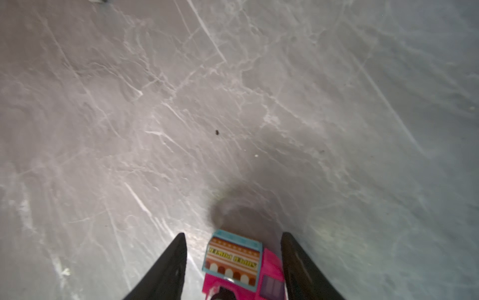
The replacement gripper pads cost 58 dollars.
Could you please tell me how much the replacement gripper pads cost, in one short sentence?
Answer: The replacement gripper pads cost 58 dollars.
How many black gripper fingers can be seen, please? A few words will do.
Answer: Two gripper fingers
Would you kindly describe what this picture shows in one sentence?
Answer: A small, brightly coloured object with pink, orange and blue parts sits between black gripper fingers at the bottom edge, over a grey marbled surface.
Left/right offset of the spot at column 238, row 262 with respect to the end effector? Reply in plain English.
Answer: To be in line with the spot at column 238, row 262, the fingertips should slide 0.4cm right.
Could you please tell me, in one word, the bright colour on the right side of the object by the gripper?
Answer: Pink
